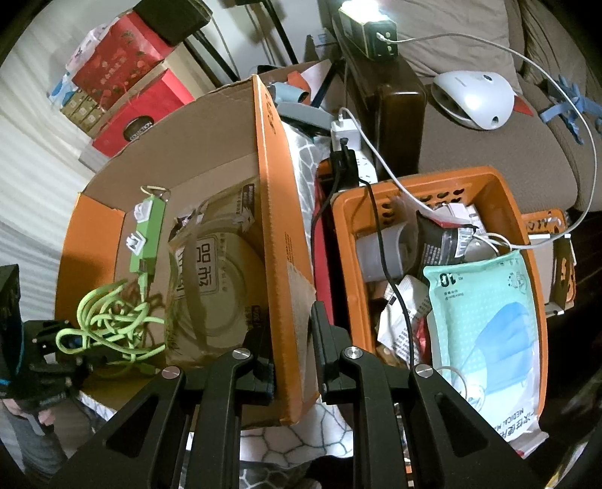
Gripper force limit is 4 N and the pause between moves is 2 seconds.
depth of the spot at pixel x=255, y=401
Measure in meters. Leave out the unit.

0.066

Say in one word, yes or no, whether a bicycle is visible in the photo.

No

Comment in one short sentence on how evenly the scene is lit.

The lighting is uneven, with a bright glare near the top and darker areas around the edges.

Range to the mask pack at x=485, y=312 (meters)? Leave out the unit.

0.166

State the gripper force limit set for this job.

4 N

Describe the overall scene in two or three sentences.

A cluttered indoor space is seen from above, with an open cardboard box holding a green power strip with a coiled cord and a brown wrapped package. Beside it is an orange plastic basket full of assorted items, including a light blue packet with a mask pictured on it. Black gripper parts extend in from the bottom, and a cushioned seat with a white device on it is at the upper right.

